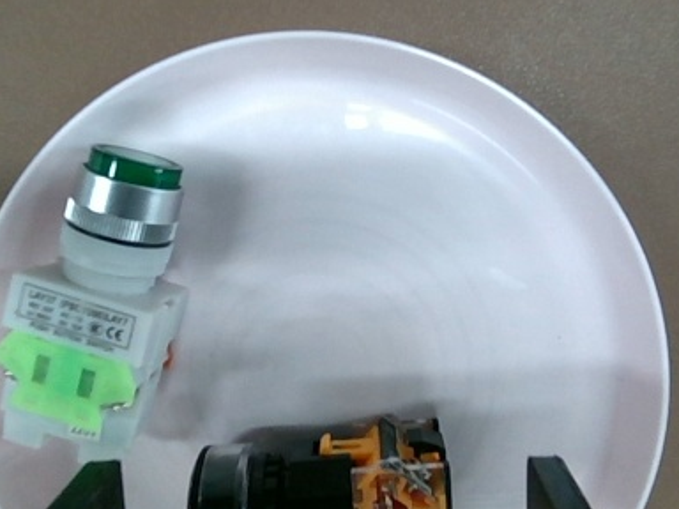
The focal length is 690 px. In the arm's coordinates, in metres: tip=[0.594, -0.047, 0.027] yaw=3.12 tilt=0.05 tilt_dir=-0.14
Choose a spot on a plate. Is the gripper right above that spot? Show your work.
Plate: pixel (510, 255)
Spot straight below the gripper: (333, 434)
Offset right in the picture: about 0.048 m
Offset up in the picture: about 0.047 m
Picture right, in the arm's axes = (cos(yaw), sin(yaw)) = (cos(3.12), sin(3.12)) = (-1.000, 0.022)
Picture up, in the arm's axes = (-sin(yaw), cos(yaw)) = (-0.022, -1.000)
Move = offset right * picture right + offset up * picture up = 0.048 * (-1.000, 0.022) + 0.047 * (-0.022, -1.000) = (-0.049, -0.046) m
Target = tip + move = (0.594, -0.047) + (-0.049, -0.046) = (0.545, -0.093) m
Length of the move = sqrt((-0.049)^2 + (-0.046)^2) = 0.067 m
Lined up (within 0.02 m)? 0.067 >= 0.02, so no
